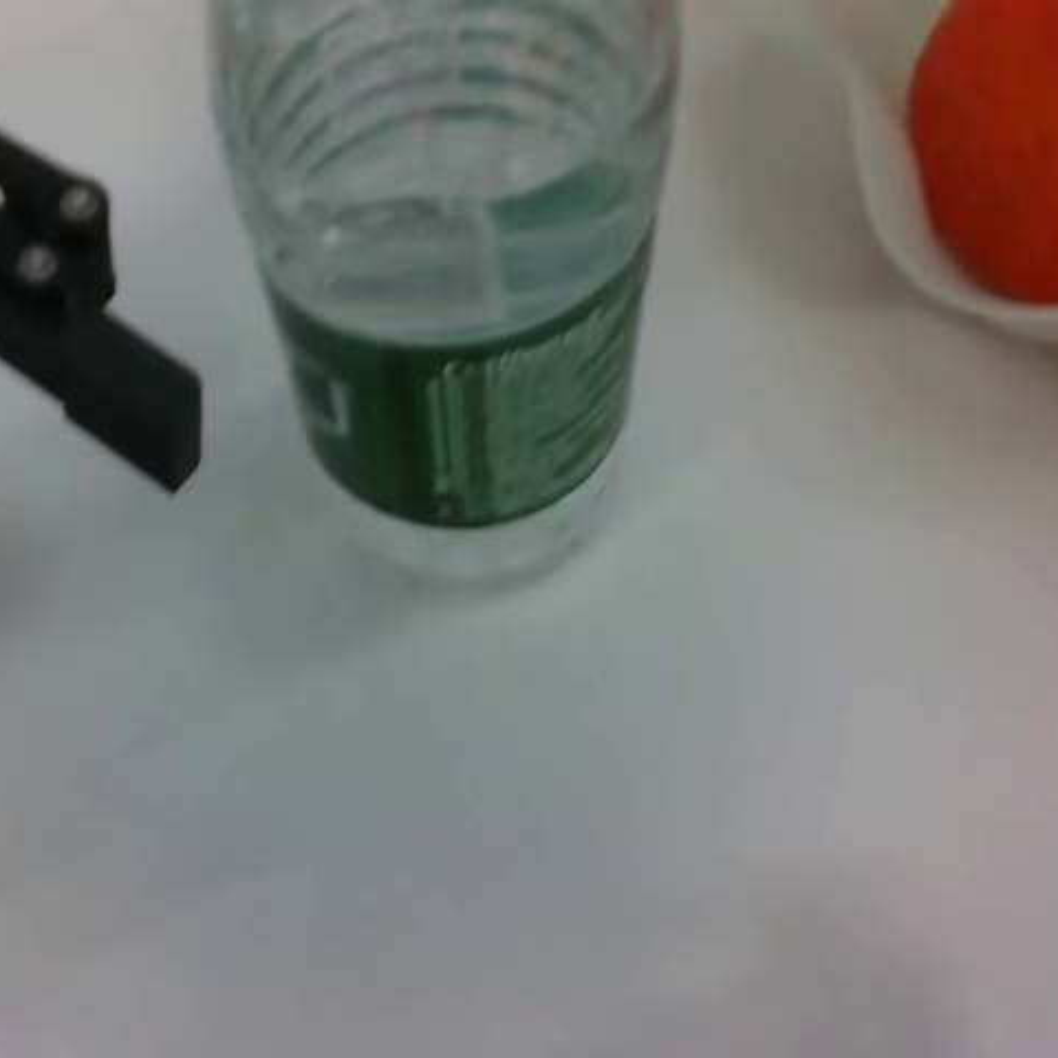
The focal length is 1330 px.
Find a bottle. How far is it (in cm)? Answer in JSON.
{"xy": [448, 164], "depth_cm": 15.7}
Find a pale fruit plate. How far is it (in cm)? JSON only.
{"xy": [869, 42], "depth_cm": 28.1}
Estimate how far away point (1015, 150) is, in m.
0.24
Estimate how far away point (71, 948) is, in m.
0.23
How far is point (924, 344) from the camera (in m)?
0.27
